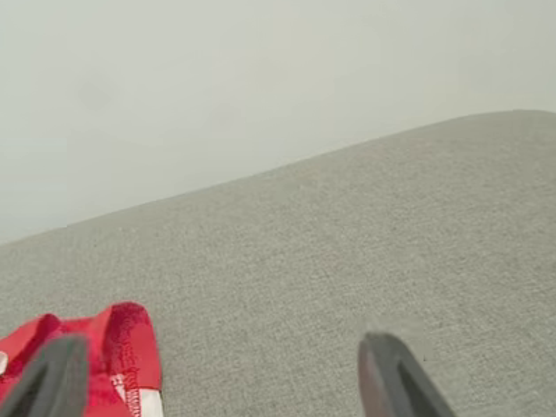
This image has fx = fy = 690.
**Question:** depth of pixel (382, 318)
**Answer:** 329 mm

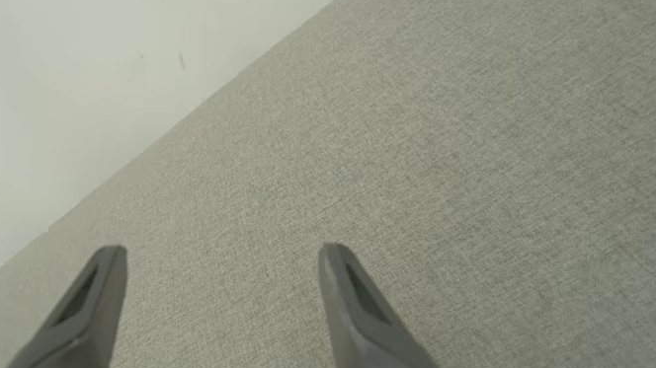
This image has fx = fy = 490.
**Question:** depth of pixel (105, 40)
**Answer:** 534 mm

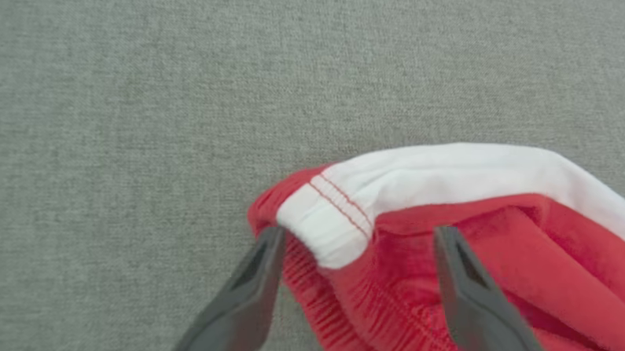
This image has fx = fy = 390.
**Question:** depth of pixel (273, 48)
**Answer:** 149 mm

